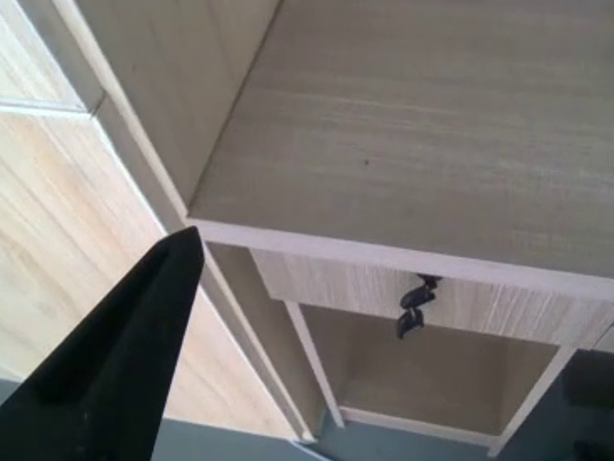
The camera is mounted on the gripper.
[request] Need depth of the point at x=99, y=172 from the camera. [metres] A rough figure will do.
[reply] The point at x=99, y=172 has a depth from the camera of 0.35 metres.
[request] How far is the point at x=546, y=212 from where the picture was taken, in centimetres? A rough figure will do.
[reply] In camera coordinates, the point at x=546, y=212 has a depth of 36 centimetres.
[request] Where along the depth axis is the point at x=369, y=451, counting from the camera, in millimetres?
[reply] Along the camera's viewing axis, the point at x=369, y=451 is 964 millimetres out.
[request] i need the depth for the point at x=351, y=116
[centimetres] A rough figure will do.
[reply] Seen from the camera, the point at x=351, y=116 lies at a depth of 43 centimetres.
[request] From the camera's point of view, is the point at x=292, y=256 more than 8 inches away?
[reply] Yes.
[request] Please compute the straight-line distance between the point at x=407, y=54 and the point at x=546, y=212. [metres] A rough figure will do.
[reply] The point at x=407, y=54 and the point at x=546, y=212 sit about 0.18 metres from each other.
